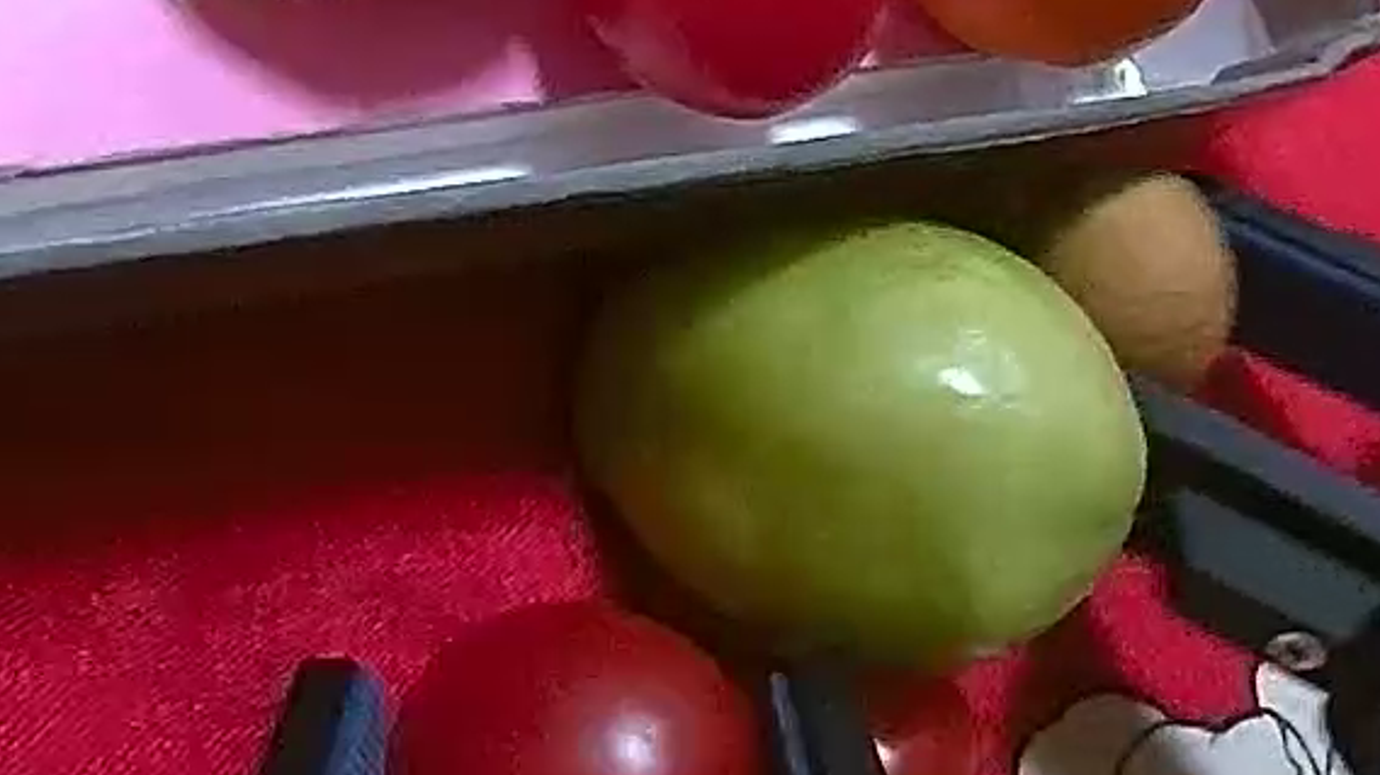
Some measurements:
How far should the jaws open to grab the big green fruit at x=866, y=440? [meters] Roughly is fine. 0.05 m
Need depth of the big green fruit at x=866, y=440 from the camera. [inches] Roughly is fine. 5 in
